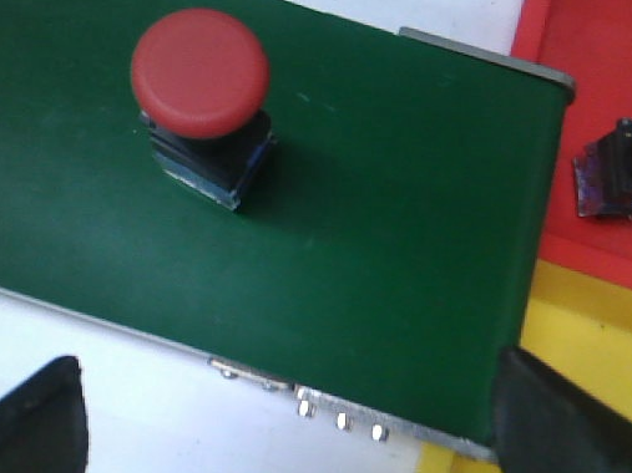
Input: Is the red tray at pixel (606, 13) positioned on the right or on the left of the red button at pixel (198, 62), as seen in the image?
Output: right
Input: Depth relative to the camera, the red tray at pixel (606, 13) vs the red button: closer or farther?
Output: farther
